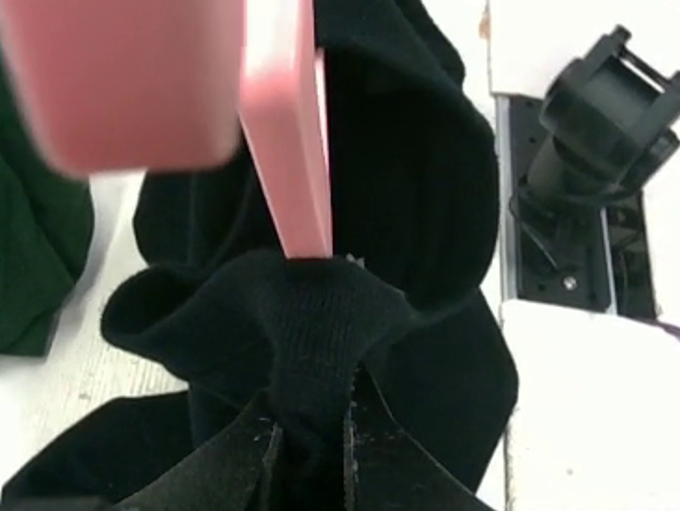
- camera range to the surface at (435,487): 82 millimetres
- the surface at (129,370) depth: 453 millimetres
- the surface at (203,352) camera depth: 147 millimetres
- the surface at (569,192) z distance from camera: 521 millimetres
